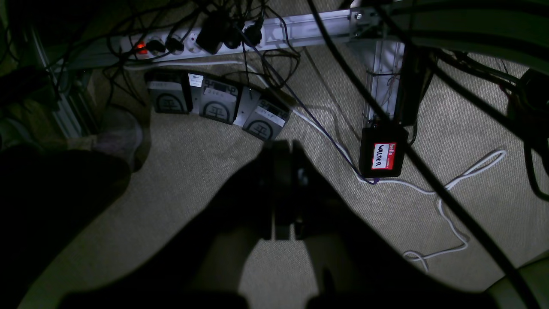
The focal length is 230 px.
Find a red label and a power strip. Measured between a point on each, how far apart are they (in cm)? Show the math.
Red label: pixel (383, 155), depth: about 53.9 cm
Power strip: pixel (193, 43), depth: about 43.1 cm
Difference in the image plane: about 45.1 cm
Depth difference = 53.9 - 43.1 = 10.8 cm
Straight-line distance = sqrt(difference in the image plane^2 + depth difference^2) = sqrt(45.1^2 + 10.8^2) = 46.4 cm
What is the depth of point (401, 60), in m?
0.42
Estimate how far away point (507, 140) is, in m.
0.59
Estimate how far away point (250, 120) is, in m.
0.57
